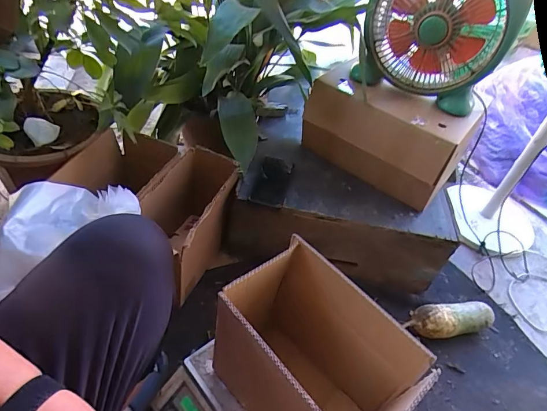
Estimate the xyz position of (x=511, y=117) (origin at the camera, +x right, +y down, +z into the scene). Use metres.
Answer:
(0.836, -0.310, 1.346)

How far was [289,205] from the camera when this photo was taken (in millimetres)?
876

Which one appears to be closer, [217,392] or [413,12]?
[217,392]

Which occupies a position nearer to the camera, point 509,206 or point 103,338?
point 103,338

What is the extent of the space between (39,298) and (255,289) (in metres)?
0.286

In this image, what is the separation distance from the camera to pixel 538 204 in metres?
1.338

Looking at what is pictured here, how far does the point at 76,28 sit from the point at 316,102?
562 millimetres

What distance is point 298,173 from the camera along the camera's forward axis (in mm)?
989

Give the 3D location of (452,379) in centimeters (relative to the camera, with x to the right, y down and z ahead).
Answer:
(38.7, 37.6, 82.8)

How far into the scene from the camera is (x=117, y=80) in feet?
3.208

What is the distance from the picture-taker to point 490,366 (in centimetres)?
86.2

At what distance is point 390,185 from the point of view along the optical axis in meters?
0.921

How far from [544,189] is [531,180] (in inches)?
2.10

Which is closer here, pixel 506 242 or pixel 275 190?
pixel 275 190

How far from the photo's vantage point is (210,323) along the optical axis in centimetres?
83.7

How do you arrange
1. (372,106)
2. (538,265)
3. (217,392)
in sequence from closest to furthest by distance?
(217,392) → (372,106) → (538,265)

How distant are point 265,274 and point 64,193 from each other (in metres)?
0.513

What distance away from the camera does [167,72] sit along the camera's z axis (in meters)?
1.099

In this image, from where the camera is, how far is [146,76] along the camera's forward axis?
92.8 cm

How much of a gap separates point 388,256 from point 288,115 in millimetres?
558

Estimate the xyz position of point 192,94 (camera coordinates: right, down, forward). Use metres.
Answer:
(-0.215, -0.293, 1.015)

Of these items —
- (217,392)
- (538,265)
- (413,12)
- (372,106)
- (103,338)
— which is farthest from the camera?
(538,265)

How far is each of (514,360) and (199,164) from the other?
0.875 m
